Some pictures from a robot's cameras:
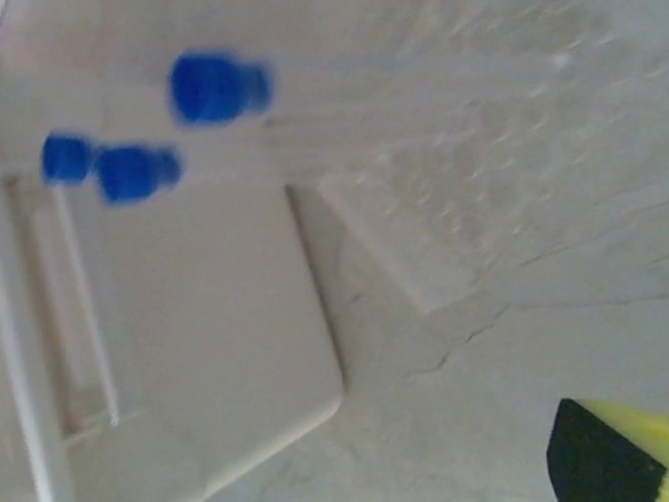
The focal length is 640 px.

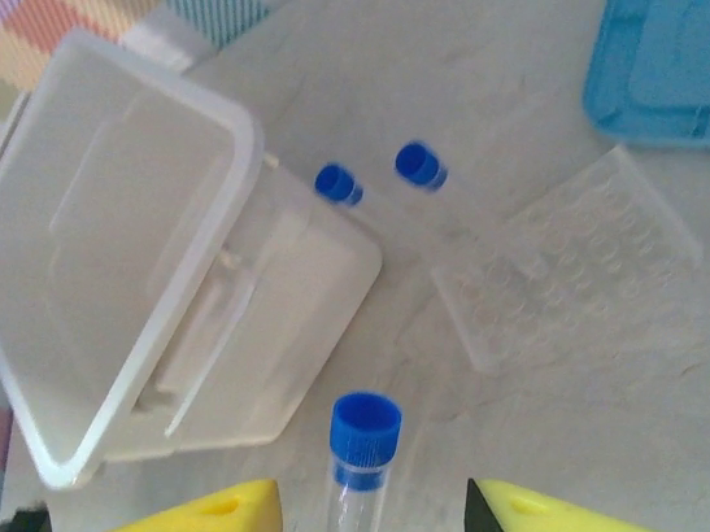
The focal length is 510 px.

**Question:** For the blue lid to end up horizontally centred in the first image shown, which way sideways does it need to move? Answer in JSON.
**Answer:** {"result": "right"}

